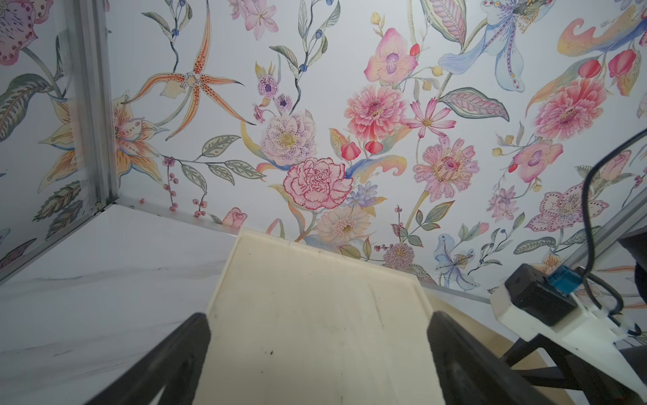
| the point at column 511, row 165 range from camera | 528 millimetres. |
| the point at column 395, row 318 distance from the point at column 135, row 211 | 538 millimetres. |
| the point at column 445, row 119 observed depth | 478 millimetres. |
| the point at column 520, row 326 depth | 181 millimetres. |
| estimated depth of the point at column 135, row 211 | 477 millimetres. |
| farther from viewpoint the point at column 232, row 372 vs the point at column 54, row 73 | The point at column 54, row 73. |
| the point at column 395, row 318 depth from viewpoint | 195 millimetres. |
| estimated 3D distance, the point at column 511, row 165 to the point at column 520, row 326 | 477 millimetres. |
